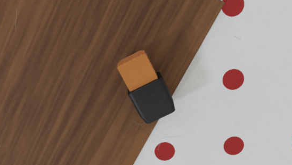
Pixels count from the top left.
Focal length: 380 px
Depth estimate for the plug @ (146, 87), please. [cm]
22.1 centimetres.
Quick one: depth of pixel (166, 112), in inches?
8.9 inches.
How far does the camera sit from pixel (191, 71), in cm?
23.9 centimetres.
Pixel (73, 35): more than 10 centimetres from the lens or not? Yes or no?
Yes.
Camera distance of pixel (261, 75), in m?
0.241 metres.
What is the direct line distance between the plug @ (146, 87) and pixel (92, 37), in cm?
4.6 centimetres.
